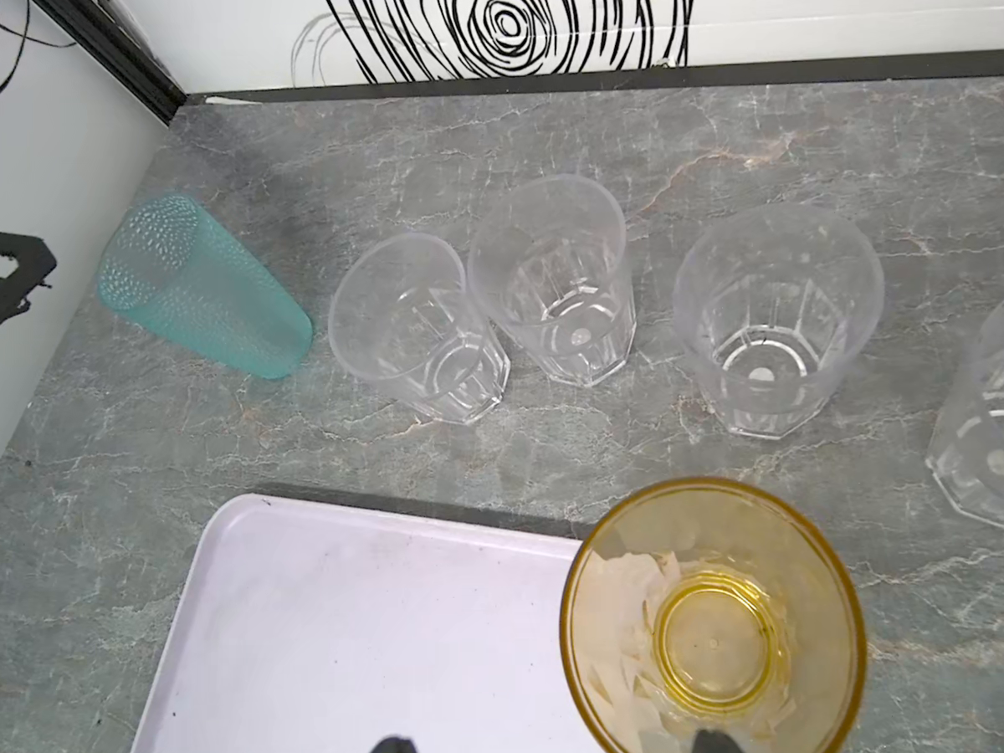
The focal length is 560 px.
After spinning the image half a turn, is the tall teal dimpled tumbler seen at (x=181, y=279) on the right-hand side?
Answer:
yes
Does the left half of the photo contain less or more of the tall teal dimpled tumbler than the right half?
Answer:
more
